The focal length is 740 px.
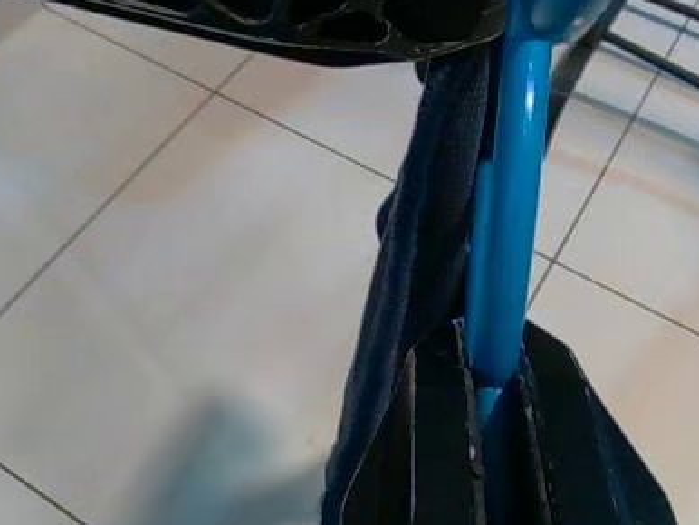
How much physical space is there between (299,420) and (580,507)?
31.31 inches

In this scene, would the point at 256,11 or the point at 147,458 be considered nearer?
the point at 256,11

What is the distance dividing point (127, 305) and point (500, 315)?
0.88 meters

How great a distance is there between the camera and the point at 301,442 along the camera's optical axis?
833mm

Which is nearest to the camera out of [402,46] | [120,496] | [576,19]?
[576,19]

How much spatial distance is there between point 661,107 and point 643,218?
183 mm

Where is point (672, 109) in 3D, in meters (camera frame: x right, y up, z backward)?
(0.446, 0.212, -0.962)

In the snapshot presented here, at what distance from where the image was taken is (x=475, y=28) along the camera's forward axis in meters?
0.10

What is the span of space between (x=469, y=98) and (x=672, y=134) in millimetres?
953

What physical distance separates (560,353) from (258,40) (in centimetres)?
5.4

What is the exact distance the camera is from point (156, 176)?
0.98m

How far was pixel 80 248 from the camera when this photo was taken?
37.05 inches

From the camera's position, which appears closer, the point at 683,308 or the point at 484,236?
the point at 484,236

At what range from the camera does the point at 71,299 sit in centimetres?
91.4

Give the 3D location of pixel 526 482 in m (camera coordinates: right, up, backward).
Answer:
(0.017, -0.021, -0.070)

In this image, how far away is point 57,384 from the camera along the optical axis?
0.88m

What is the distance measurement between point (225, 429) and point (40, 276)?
30.4cm

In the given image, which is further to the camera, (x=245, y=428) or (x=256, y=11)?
(x=245, y=428)

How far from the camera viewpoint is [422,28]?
0.10m

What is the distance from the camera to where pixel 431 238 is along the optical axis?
0.11 metres

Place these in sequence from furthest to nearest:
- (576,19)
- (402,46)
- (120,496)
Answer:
(120,496), (402,46), (576,19)

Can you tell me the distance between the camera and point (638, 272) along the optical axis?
86.1 cm

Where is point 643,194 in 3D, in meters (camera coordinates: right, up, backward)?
(0.379, 0.088, -0.906)
